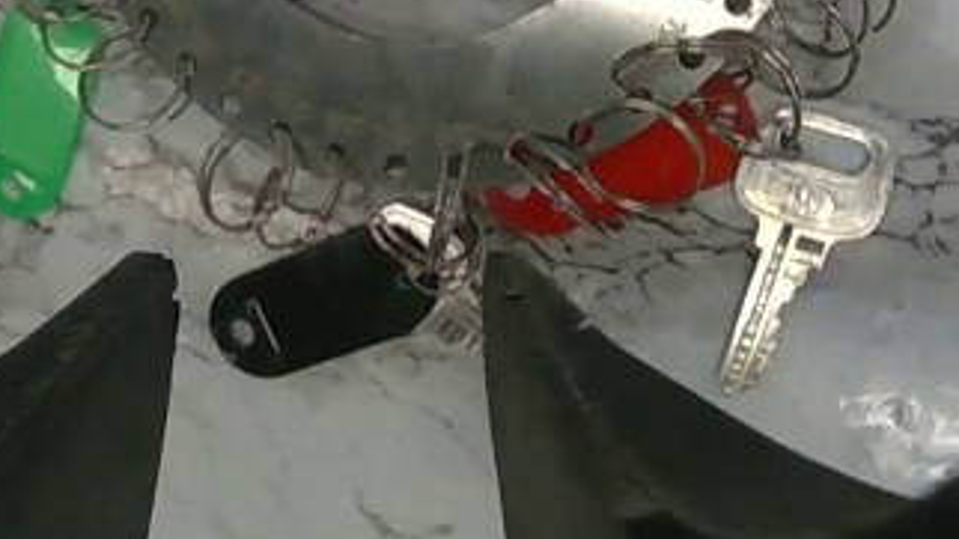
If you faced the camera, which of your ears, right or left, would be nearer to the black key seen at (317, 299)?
right
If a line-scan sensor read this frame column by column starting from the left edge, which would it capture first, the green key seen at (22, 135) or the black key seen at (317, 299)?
the green key
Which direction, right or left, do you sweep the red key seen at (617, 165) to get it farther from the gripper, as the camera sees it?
right
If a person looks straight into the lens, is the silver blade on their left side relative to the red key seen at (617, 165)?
yes
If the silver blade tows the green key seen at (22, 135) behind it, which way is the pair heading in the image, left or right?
right
